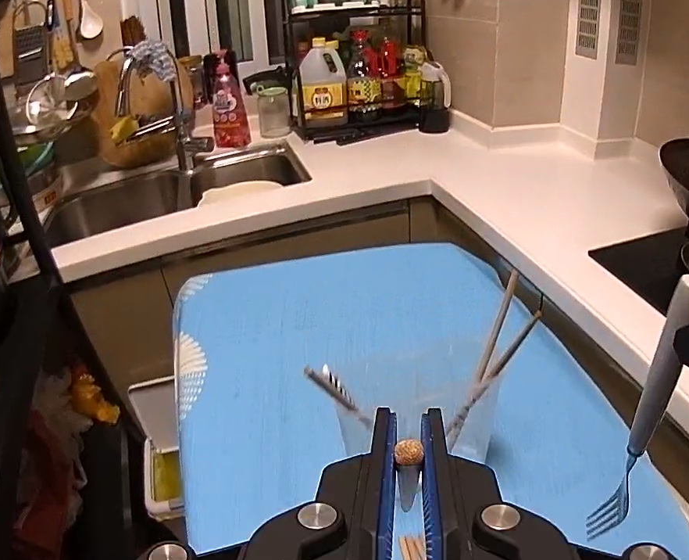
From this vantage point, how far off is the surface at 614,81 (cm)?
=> 95.6 centimetres from the camera.
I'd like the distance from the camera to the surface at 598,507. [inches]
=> I'd estimate 15.8 inches.
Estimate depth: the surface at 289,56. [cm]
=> Looks like 127.9 centimetres.
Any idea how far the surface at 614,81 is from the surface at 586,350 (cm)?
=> My estimate is 73.4 centimetres.
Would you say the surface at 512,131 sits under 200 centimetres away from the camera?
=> yep
